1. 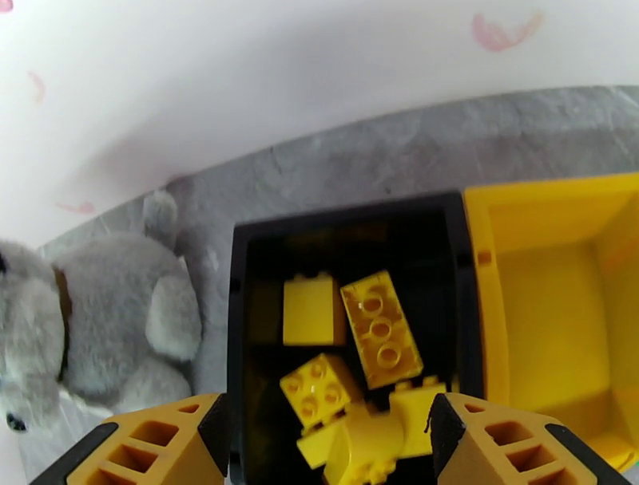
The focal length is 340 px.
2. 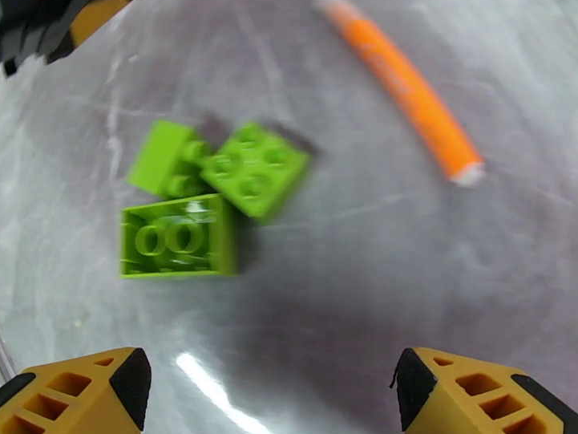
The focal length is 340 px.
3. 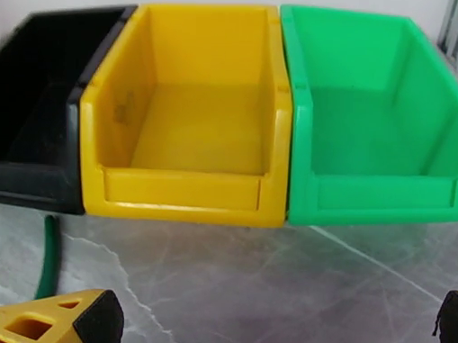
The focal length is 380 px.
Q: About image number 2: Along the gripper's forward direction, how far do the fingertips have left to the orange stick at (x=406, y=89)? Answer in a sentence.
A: The approach-axis offset between the TCP and the orange stick at (x=406, y=89) is 89 millimeters.
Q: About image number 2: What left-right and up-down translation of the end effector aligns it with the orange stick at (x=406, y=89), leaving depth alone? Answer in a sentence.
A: The end effector points straight at the orange stick at (x=406, y=89) after shifting 60 millimeters to the right and 67 millimeters up.
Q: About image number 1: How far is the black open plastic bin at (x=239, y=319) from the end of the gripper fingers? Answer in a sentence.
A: Distance from the claw tips to the black open plastic bin at (x=239, y=319) is estimated at 84 millimeters.
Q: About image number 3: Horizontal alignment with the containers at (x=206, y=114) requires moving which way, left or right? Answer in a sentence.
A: For alignment with the containers at (x=206, y=114), the direction of travel is left.
